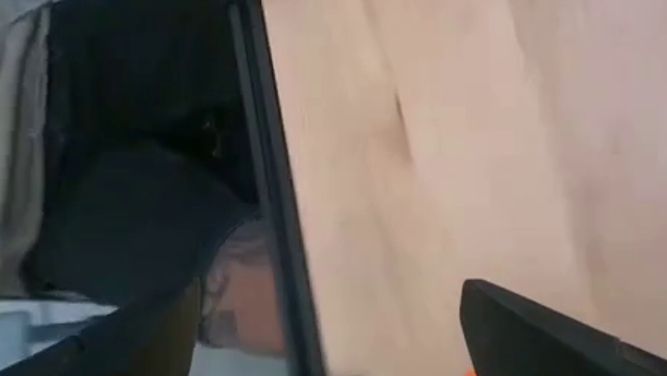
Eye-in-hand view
measured depth of the edge rail at (275, 241):
0.225 meters
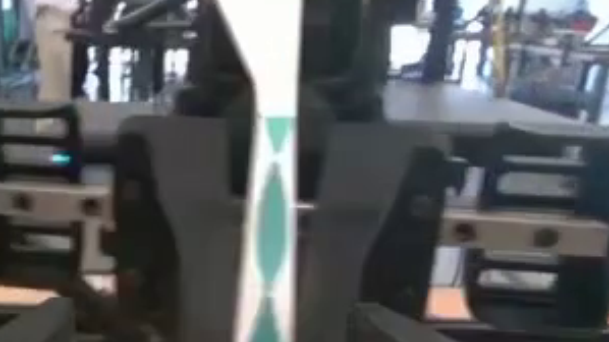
measured depth of the spot at pixel (333, 306):
0.128 meters
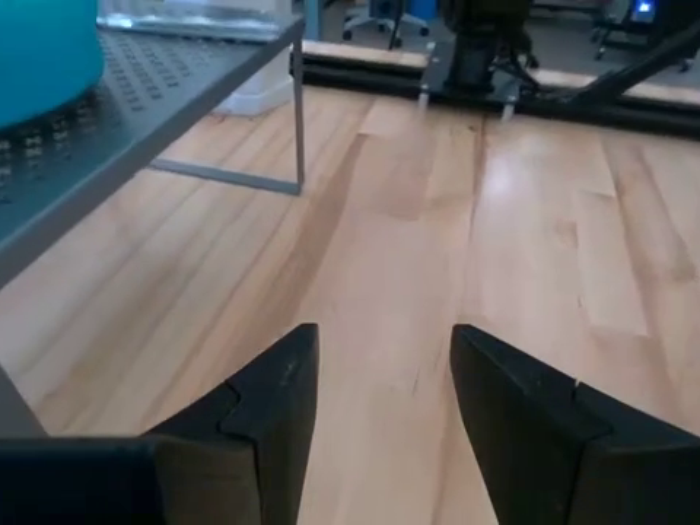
measured depth of the spot at pixel (26, 188):
0.169 meters
